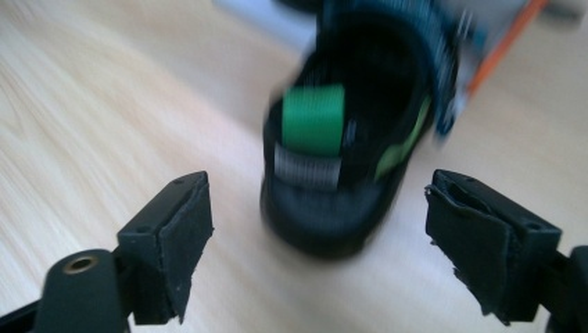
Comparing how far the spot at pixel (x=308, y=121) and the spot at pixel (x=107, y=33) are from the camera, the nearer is the spot at pixel (x=308, y=121).
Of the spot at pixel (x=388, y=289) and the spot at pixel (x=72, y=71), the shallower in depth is the spot at pixel (x=388, y=289).
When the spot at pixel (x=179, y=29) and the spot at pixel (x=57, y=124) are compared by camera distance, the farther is the spot at pixel (x=179, y=29).
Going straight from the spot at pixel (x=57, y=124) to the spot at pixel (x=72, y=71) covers 5 cm.
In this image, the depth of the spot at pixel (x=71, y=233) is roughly 17 cm.
